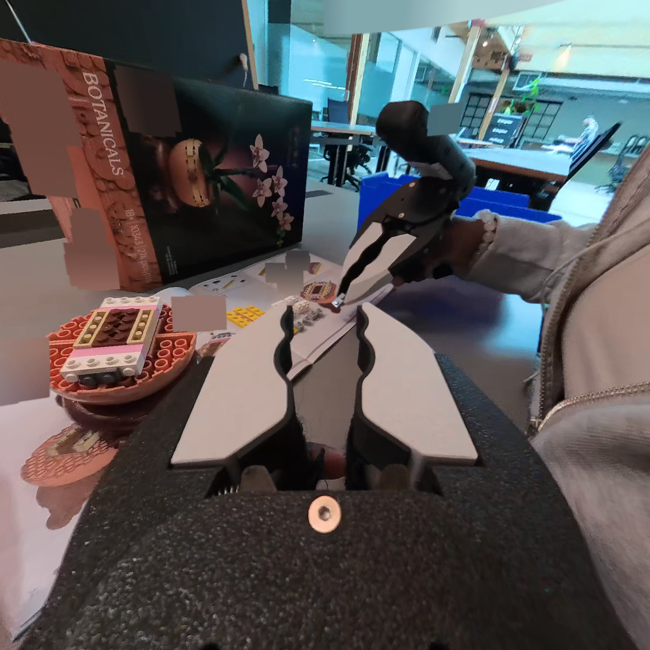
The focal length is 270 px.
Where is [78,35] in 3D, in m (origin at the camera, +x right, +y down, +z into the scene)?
(-0.239, -0.280, 0.264)

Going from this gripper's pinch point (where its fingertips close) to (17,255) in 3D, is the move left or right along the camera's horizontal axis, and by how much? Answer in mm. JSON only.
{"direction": "left", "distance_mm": 362}

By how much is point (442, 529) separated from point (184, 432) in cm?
6.1

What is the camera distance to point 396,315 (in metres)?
0.327

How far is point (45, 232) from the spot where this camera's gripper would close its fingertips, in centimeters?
46.9

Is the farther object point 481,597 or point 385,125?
point 385,125

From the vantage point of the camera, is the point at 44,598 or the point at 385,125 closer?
the point at 44,598

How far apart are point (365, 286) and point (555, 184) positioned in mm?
1897

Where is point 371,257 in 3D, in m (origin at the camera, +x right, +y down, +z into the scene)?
(0.051, -0.073, 0.297)

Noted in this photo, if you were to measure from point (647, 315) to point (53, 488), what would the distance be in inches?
12.63

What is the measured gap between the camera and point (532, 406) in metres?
0.231

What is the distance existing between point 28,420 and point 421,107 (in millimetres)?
345

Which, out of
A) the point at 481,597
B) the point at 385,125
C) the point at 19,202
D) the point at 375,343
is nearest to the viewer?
the point at 481,597

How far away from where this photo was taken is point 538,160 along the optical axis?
177.0 cm

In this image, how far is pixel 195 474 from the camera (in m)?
0.060

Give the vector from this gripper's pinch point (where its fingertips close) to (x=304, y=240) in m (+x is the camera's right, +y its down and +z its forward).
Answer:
(-0.036, -0.140, 0.336)

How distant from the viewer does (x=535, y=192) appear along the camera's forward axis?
65.06 inches

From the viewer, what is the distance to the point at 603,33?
4.061m

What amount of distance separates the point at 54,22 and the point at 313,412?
0.423 meters

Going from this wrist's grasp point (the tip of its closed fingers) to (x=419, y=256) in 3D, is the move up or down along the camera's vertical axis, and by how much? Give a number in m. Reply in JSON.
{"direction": "up", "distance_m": 0.056}

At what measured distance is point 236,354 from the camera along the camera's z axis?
0.094 metres

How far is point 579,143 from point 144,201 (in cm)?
339.3

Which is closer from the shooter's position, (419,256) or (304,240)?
(419,256)

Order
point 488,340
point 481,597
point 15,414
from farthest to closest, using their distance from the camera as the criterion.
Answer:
point 488,340 → point 15,414 → point 481,597

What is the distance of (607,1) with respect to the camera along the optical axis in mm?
3771

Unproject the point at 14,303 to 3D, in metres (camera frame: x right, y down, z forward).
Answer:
(-0.292, -0.021, 0.256)

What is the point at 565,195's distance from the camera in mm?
4349
